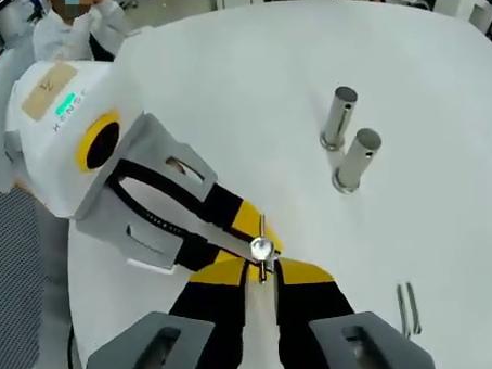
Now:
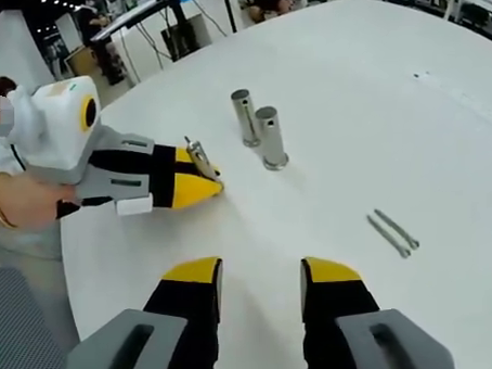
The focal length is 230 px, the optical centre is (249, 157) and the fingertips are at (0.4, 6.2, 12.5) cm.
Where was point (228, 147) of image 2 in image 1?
[305, 139]
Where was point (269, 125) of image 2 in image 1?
[366, 155]
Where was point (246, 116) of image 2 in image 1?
[342, 120]
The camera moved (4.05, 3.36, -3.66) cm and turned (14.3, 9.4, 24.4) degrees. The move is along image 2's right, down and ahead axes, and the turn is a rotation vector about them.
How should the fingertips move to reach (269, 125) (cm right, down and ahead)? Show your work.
Match in image 1: (366, 155)
Lens distortion: too large to triangulate
Depth by eye ≈ 19.5 cm
Right of the camera = (x - centre x) × depth / focal length = (269 - 249) × 19.5 / 230 = 1.7 cm
Down from the camera = (y - centre y) × depth / focal length = (125 - 157) × 19.5 / 230 = -2.7 cm
Offset = (right, down, depth) - fingertips = (1.7, -2.7, 19.5) - (0.4, 6.2, 12.5) = (1.3, -8.9, 7.0) cm
Is that point where the fingertips would close? no
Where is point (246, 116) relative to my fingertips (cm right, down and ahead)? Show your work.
Match in image 1: (342, 120)
Lens distortion: too large to triangulate
Depth by eye ≈ 23.6 cm
Right of the camera = (x - centre x) × depth / focal length = (246 - 249) × 23.6 / 230 = -0.3 cm
Down from the camera = (y - centre y) × depth / focal length = (116 - 157) × 23.6 / 230 = -4.2 cm
Offset = (right, down, depth) - fingertips = (-0.3, -4.2, 23.6) - (0.4, 6.2, 12.5) = (-0.7, -10.4, 11.1) cm
Is that point where the fingertips would close? no
